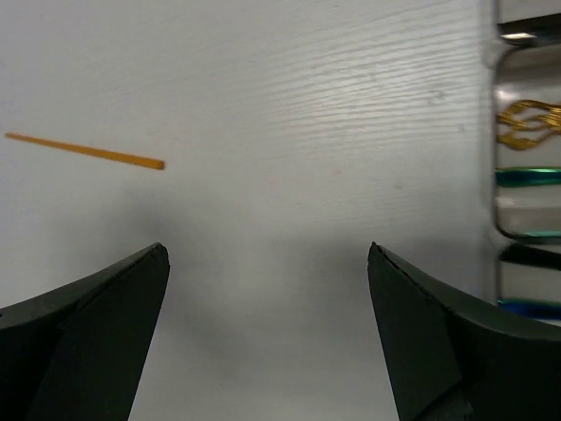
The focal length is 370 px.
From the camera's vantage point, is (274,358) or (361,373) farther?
(274,358)

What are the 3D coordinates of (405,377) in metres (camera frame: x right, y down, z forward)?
(0.036, 0.048, 0.105)

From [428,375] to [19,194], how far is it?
1.362 ft

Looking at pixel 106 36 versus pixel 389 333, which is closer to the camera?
pixel 389 333

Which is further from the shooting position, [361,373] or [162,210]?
[162,210]

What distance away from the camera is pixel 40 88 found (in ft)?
1.098

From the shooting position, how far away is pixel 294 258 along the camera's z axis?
0.265m

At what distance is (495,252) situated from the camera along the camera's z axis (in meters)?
0.213

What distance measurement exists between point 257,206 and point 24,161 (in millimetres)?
254

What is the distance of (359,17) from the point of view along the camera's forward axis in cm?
22.2

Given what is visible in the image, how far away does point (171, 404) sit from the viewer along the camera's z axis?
33.9 centimetres

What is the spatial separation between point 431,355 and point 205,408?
0.292 meters

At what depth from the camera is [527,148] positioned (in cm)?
19.9

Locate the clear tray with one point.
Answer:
(495, 207)

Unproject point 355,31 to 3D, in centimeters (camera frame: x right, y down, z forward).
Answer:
(4.6, -10.8, 22.4)

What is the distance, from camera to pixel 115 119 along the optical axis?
12.09 inches

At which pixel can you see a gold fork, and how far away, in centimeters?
(539, 123), 19.4 centimeters

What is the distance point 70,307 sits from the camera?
8.4cm

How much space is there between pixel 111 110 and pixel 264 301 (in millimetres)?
200
